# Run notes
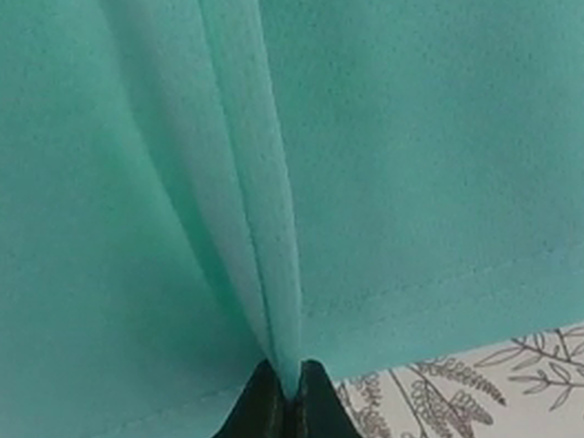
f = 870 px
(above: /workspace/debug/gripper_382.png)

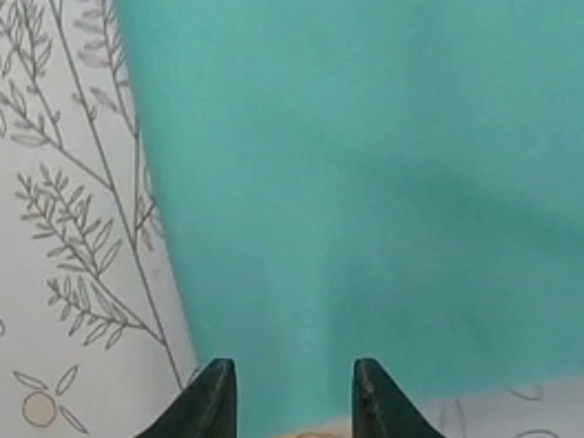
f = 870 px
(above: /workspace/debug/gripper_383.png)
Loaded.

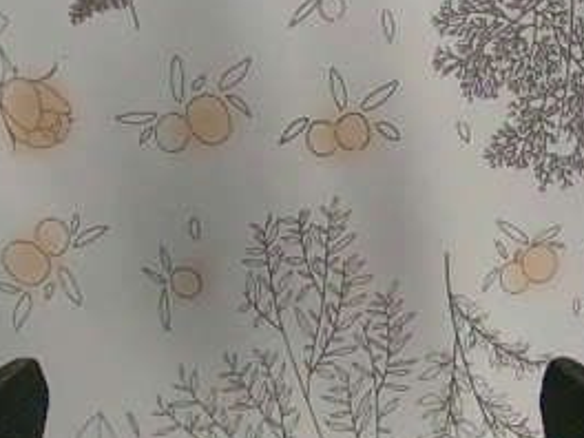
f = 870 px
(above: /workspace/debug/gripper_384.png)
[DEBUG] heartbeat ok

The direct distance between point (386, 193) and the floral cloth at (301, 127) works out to 1 inch.
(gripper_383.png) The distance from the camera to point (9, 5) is 8 inches.
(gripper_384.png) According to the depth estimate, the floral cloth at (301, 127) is 9 inches from the camera.
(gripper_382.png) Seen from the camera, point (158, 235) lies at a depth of 6 inches.
